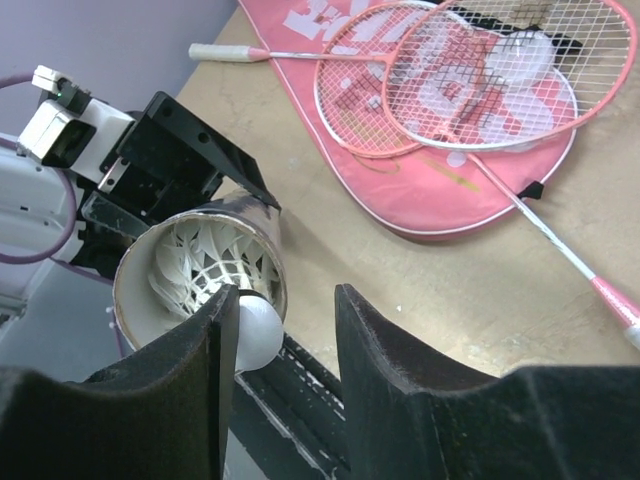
<question>How far should you strafe to line up with the white shuttlecock at 208,255?</question>
<answer>The left/right displacement of the white shuttlecock at 208,255 relative to the tool tip is 3.4 cm left.</answer>
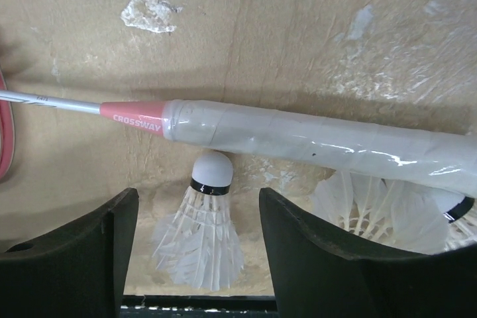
<question>How far should you strafe to line up with the white feather shuttlecock at 386,210?</question>
<answer>The left/right displacement of the white feather shuttlecock at 386,210 relative to the tool tip is 12.1 cm right.</answer>
